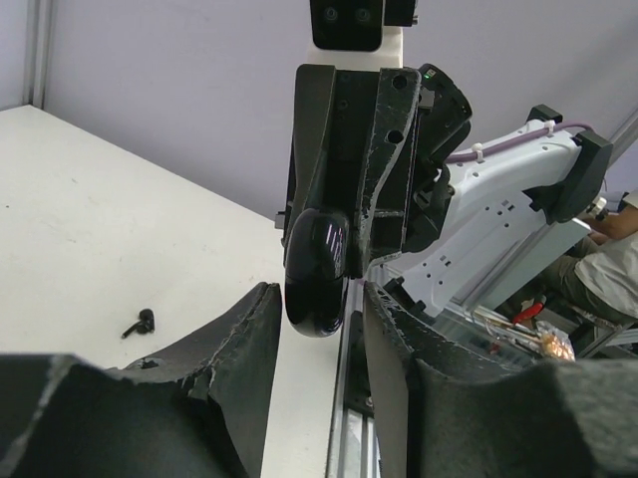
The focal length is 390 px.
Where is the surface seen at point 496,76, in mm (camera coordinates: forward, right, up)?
(671, 308, 289)

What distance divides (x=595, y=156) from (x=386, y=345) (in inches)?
17.17

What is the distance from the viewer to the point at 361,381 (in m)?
0.561

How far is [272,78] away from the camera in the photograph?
0.720 meters

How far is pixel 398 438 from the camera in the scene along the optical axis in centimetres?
7.4

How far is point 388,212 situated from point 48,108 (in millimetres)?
873

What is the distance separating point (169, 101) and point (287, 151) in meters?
0.249

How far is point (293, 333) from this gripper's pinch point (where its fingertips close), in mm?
456

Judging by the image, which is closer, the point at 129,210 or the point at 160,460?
the point at 160,460

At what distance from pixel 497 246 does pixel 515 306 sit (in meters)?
0.555

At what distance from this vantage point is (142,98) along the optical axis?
764mm

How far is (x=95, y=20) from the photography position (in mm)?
704

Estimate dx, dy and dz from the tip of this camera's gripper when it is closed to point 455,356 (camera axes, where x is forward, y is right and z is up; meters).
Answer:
(-0.071, 0.027, -0.005)

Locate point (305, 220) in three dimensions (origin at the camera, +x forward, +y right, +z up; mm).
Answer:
(135, -5, 8)

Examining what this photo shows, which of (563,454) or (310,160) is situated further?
(310,160)

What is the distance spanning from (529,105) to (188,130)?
0.645m

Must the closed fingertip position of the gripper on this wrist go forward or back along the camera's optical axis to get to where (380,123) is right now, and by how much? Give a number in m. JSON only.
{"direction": "forward", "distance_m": 0.046}

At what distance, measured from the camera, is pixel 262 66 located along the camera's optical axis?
711 mm

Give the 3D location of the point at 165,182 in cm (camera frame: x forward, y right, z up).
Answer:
(74.9, -29.5, 11.6)

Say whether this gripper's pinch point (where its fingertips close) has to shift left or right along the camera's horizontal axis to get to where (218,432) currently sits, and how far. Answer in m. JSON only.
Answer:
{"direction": "left", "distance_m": 0.018}

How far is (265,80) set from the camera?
2.372ft

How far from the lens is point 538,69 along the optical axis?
2.161 ft

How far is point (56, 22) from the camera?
71.3 centimetres

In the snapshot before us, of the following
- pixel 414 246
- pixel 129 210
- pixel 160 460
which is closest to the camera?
pixel 160 460

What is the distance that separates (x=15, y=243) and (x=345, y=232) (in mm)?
531

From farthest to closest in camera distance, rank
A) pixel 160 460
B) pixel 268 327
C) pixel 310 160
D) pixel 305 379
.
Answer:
pixel 305 379
pixel 310 160
pixel 268 327
pixel 160 460

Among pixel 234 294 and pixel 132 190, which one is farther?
pixel 132 190
